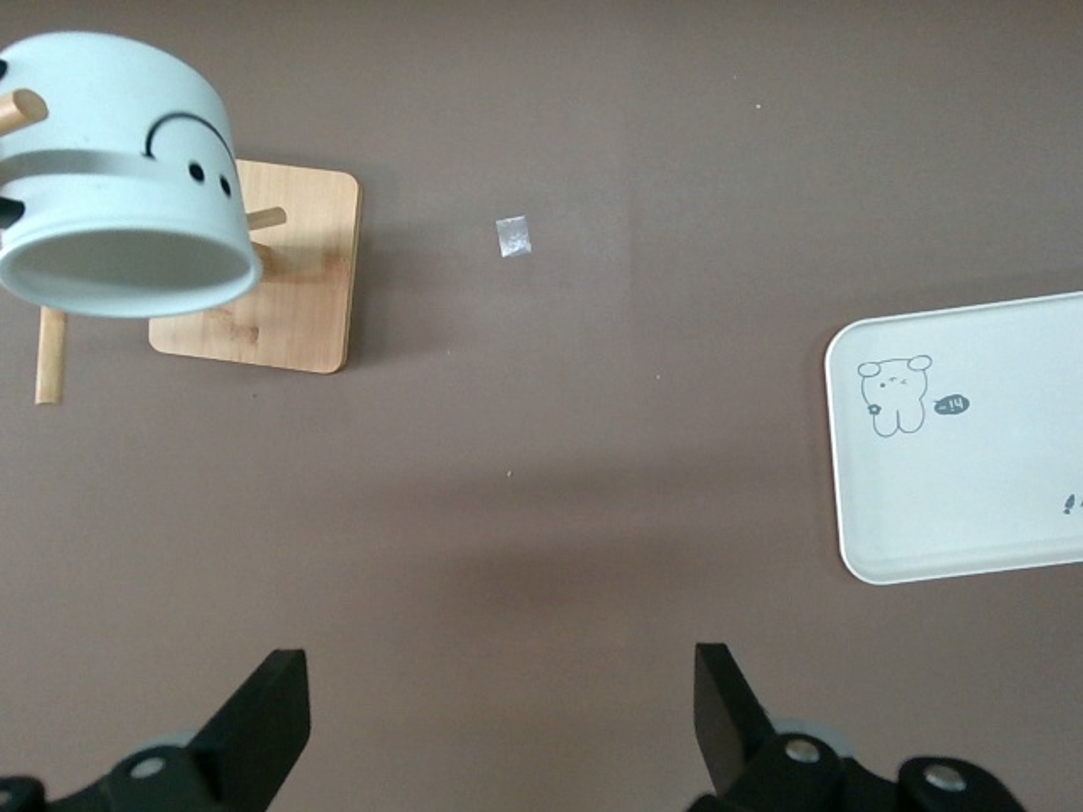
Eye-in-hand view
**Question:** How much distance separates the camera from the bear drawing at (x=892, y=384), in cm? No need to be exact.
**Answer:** 53 cm

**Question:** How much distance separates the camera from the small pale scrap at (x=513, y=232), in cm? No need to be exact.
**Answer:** 52 cm

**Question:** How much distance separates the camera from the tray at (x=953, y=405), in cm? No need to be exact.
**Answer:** 53 cm

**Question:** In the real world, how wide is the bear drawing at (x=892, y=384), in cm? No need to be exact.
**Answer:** 5 cm

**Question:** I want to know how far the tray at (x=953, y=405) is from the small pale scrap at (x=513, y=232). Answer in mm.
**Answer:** 382 mm

